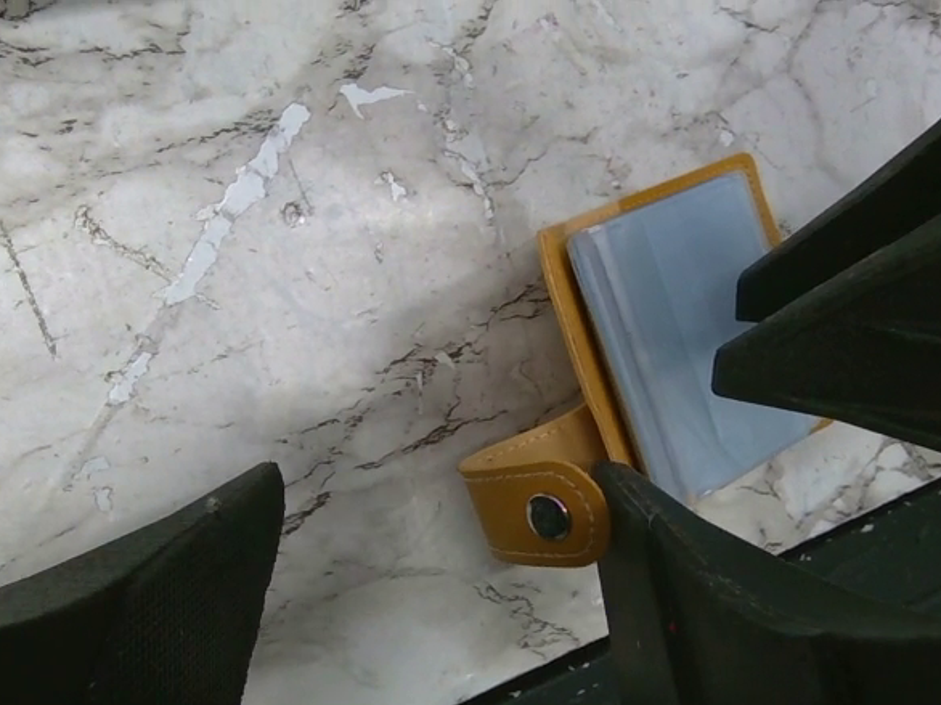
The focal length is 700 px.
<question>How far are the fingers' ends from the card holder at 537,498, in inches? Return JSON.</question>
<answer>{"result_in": 0.9}</answer>
